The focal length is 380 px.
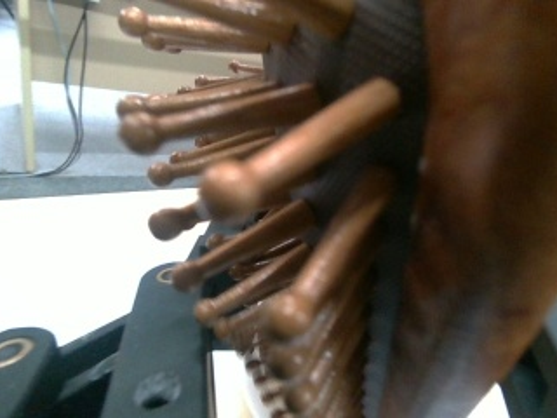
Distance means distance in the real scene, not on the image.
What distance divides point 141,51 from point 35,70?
0.32 metres

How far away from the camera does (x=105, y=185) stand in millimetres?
1405

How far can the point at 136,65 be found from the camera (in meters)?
1.30

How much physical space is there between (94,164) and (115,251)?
1.36m

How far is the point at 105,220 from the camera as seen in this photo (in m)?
0.31

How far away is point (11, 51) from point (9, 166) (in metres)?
1.21

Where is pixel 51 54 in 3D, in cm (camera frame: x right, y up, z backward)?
(-69.1, 47.0, -118.1)

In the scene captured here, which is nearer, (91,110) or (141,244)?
(141,244)

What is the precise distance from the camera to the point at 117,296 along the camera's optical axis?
0.24 metres

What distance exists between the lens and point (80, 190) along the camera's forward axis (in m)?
1.34

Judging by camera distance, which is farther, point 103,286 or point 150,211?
point 150,211

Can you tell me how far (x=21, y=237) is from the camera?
0.27 m

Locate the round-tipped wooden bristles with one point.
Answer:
(277, 175)

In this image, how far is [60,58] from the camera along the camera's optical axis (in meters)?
1.19

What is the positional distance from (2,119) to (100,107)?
1.765 feet

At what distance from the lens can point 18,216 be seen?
29.3cm

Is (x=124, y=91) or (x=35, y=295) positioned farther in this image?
(x=124, y=91)

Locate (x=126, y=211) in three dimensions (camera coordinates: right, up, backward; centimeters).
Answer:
(-13.0, -0.2, -32.9)
